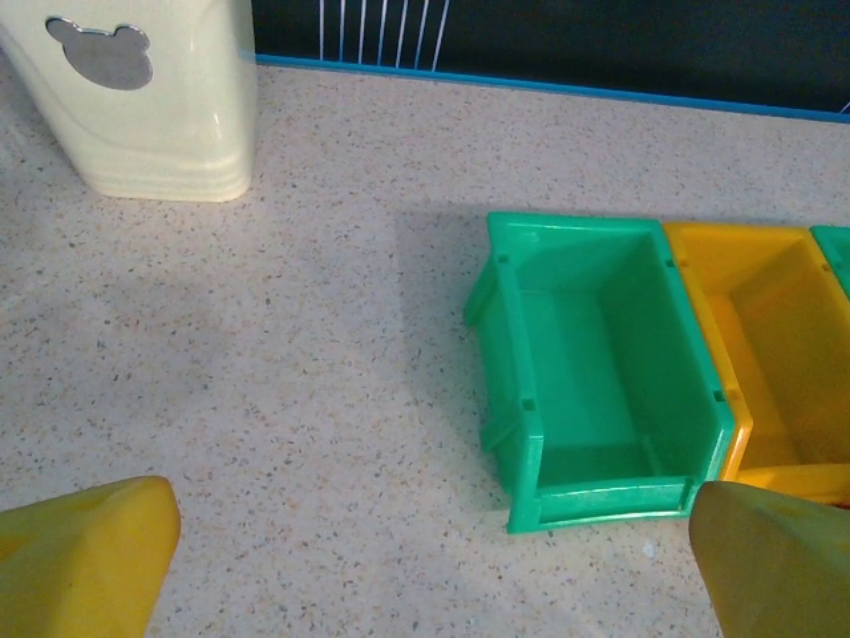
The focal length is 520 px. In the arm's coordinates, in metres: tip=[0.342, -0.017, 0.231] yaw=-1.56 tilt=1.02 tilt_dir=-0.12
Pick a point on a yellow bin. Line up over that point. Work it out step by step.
Yellow bin: at (768, 299)
Going straight down, the gripper lands at: (352, 585)
Gap right in the image ≈ 0.289 m
Gap up in the image ≈ 0.192 m
Image right, in the arm's axes = (cos(yaw), sin(yaw)) = (cos(-1.56), sin(-1.56)) = (0.011, -1.000)
Image up, in the arm's axes = (-sin(yaw), cos(yaw)) = (1.000, 0.011)
Move = gap right × image right + gap up × image up = 0.289 × (0.011, -1.000) + 0.192 × (1.000, 0.011) = (0.195, -0.287) m
Goal = tip + move = (0.342, -0.017) + (0.195, -0.287) = (0.537, -0.304) m
Distance to move = √(0.195² + (-0.287)²) = 0.347 m
Already lined up (within 0.02 m)? 0.347 ≥ 0.02, so no
